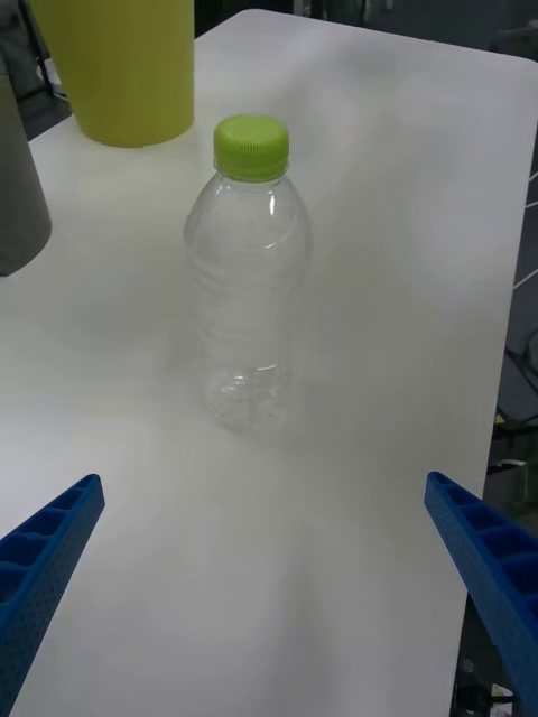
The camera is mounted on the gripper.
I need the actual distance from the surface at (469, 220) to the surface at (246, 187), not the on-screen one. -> ~405 millimetres
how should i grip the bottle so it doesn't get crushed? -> gently, around the middle
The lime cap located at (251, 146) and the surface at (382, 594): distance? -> ~260 millimetres
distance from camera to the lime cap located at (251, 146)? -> ~171 millimetres
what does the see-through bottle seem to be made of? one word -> plastic
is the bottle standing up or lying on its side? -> it's standing upright on the table.
